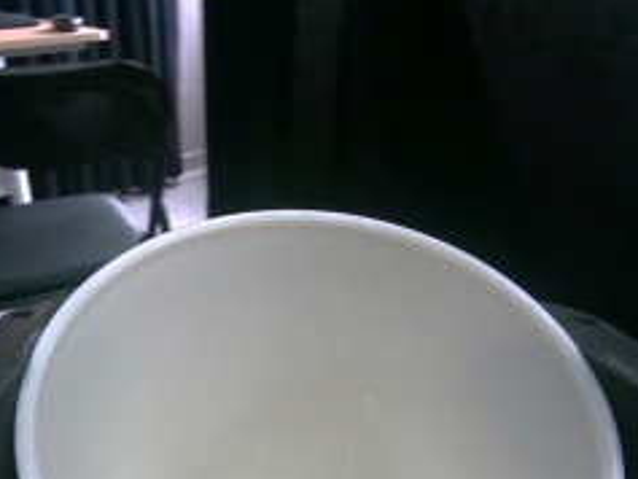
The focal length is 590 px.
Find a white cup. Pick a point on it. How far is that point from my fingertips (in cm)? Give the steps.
Where the fingertips would meet: pixel (289, 354), depth ≈ 11.4 cm
White cup: pixel (321, 448), depth ≈ 11.7 cm
Forward = object depth − fingertip depth = 11.7 − 11.4 = 0.3 cm
Right of the fingertips ≈ 0.7 cm
Down from the fingertips ≈ 1.9 cm
Total distance = √(forward² + right² + down²) = √(0.3² + 0.7² + 1.9²) = 2.0 cm
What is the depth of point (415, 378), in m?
0.096
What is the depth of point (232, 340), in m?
0.097
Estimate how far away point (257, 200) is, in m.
1.521
